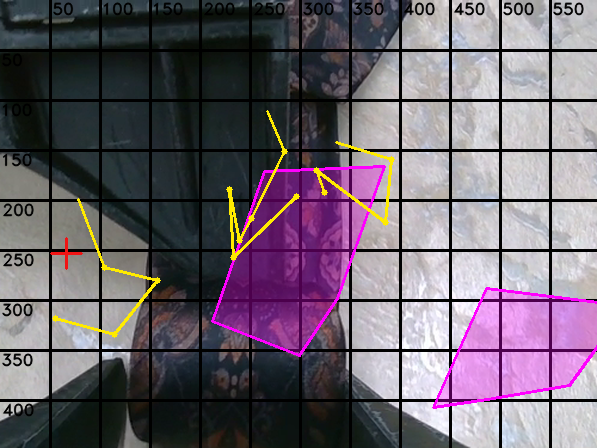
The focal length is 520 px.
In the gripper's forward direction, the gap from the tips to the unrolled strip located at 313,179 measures 5.6 centimetres.
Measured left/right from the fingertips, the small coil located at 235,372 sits 0.5 centimetres right.
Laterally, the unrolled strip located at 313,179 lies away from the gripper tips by 2.9 centimetres right.
